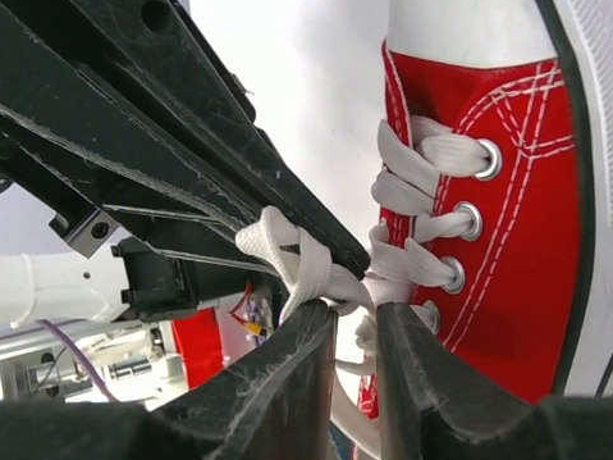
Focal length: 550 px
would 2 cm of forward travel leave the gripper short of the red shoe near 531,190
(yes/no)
No
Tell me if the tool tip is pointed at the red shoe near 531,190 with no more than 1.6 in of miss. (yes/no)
No
